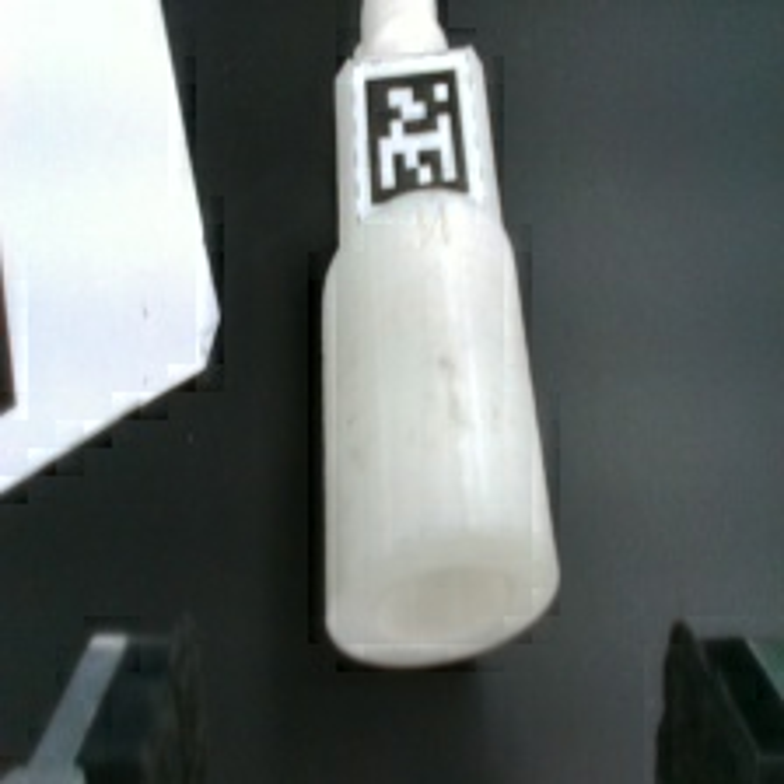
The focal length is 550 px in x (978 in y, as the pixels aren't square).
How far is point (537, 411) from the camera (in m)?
0.14
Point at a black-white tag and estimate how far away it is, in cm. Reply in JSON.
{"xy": [414, 141], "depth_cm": 10.8}
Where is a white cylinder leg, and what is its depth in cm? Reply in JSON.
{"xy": [428, 404], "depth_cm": 8.8}
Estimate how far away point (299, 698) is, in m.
0.12
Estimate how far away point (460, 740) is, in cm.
12.0
